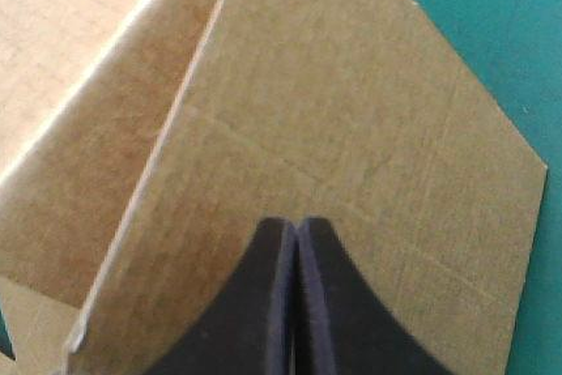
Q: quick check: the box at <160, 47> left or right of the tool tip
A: left
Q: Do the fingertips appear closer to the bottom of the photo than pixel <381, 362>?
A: no
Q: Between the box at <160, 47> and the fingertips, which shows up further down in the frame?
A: the fingertips
